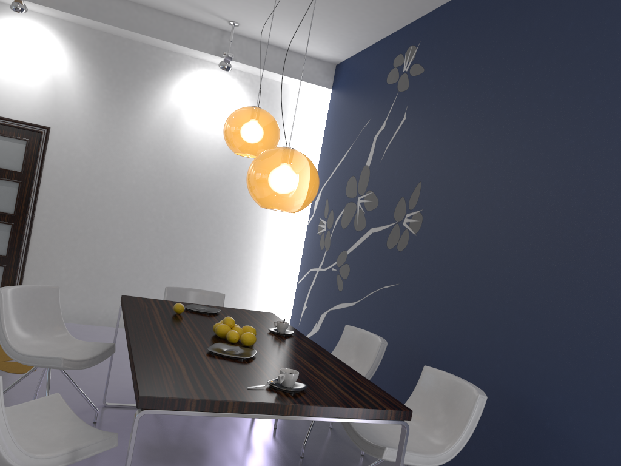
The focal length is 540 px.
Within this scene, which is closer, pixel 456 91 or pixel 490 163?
pixel 490 163

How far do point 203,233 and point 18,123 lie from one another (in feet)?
7.39

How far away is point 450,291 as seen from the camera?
374 cm

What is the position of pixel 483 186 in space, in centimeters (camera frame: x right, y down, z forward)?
(115, -31, 360)

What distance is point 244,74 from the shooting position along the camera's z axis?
21.1 feet

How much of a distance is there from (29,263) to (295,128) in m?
3.39

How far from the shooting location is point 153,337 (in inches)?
107

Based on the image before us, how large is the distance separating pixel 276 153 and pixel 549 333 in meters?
1.75

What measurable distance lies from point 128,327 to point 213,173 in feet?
12.3

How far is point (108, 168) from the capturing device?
5953mm

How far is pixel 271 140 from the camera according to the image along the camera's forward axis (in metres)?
3.30

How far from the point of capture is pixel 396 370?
4.19m

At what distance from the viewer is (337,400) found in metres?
2.23

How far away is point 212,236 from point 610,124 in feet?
15.1

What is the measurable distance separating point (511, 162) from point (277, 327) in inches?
71.1

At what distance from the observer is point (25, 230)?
570cm

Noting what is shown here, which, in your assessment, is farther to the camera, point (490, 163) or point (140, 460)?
point (490, 163)

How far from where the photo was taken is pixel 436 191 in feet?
13.4

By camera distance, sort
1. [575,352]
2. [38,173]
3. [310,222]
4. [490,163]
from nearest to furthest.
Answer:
1. [575,352]
2. [490,163]
3. [38,173]
4. [310,222]

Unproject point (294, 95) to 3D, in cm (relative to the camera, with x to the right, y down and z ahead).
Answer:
(-20, -170, 667)

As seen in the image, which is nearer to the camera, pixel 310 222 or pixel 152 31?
pixel 152 31

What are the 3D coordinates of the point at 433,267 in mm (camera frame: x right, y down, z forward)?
(906, 253, 3968)

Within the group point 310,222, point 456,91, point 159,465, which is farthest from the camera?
point 310,222
